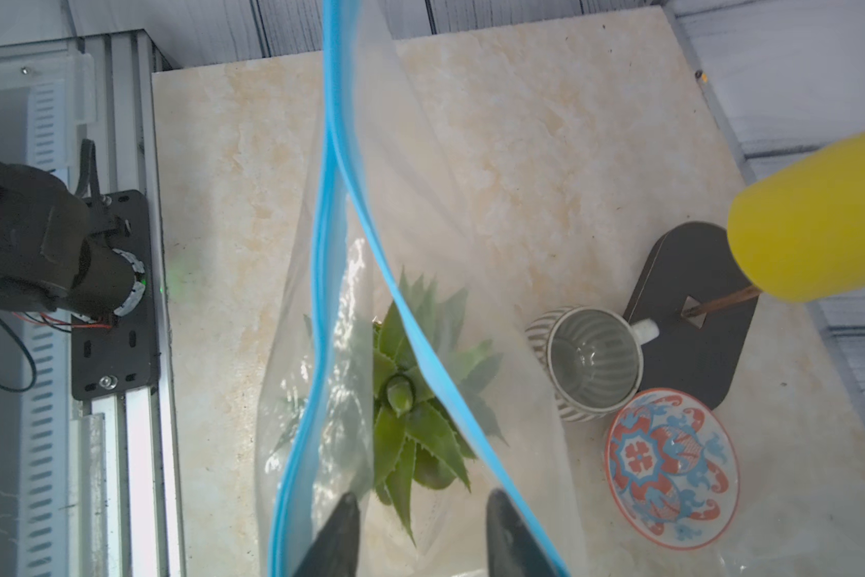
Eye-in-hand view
Input: Were the cup moved across to the gripper's other side, would it appear right of the gripper in the image?
Output: No.
Input: Suppose a robot must pull the bowl @ <670, 459>, not push it, so it ends up further off-centre in the image. Which side of the bowl @ <670, 459> should the gripper hold, left or right?
Output: Right.
Input: When listing objects in order starting from the image's left edge, does the cup come after or before the gripper?
Output: After.
